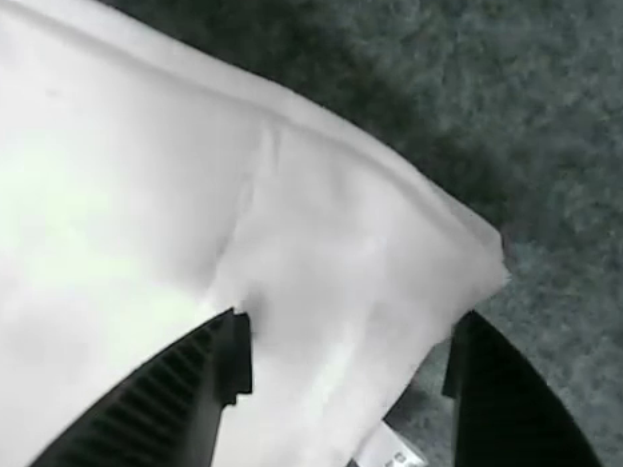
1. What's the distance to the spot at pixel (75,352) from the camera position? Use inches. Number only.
6.1
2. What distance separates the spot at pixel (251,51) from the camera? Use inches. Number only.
4.9
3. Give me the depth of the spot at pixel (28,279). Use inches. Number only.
5.9
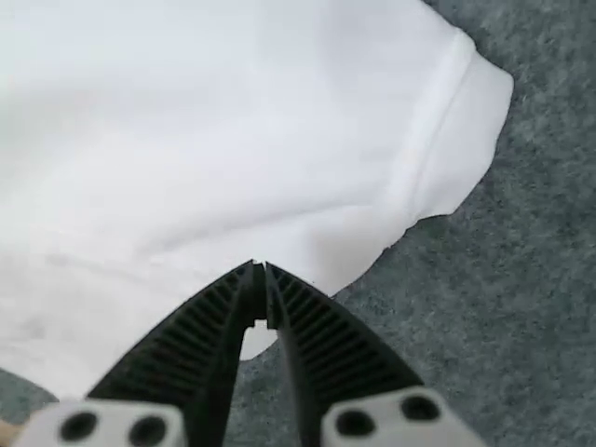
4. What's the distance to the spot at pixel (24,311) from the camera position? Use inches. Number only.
7.1
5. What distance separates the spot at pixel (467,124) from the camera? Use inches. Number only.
4.9
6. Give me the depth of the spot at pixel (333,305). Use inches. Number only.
4.2
